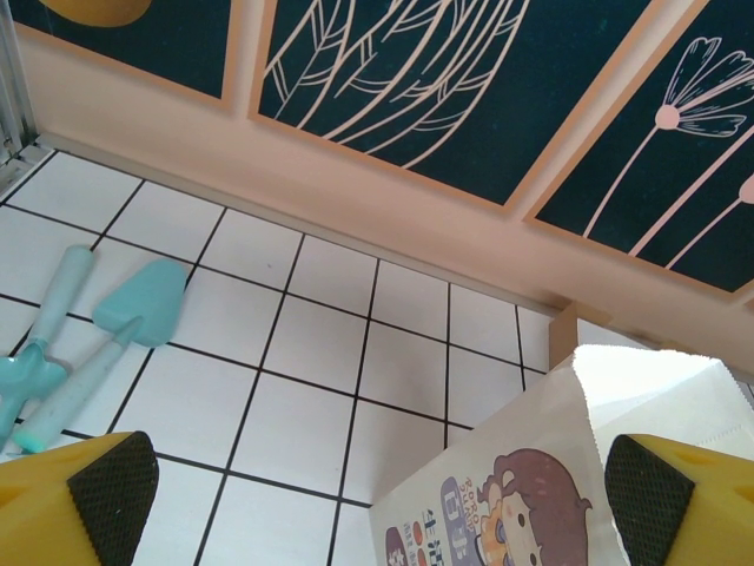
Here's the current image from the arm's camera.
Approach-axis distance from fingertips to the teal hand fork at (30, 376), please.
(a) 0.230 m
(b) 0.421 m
(a)
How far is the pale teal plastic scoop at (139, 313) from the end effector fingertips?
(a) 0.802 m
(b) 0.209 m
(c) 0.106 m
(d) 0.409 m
(d)
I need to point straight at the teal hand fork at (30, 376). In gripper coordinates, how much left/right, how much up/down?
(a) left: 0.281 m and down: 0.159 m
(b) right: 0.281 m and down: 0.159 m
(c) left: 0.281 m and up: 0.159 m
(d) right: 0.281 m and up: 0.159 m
(a)
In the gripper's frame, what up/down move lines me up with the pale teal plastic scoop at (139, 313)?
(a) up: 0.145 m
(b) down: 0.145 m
(b)
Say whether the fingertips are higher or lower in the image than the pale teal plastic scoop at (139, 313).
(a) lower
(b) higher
(a)
